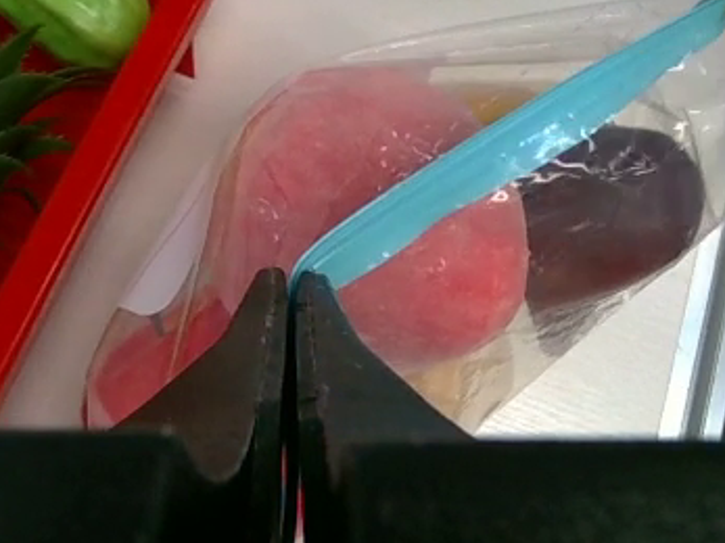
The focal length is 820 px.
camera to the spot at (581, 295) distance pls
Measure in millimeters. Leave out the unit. 202
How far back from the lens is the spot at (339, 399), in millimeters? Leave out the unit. 89
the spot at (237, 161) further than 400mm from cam no
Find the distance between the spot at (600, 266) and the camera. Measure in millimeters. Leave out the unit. 197
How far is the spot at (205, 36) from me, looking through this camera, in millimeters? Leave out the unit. 354
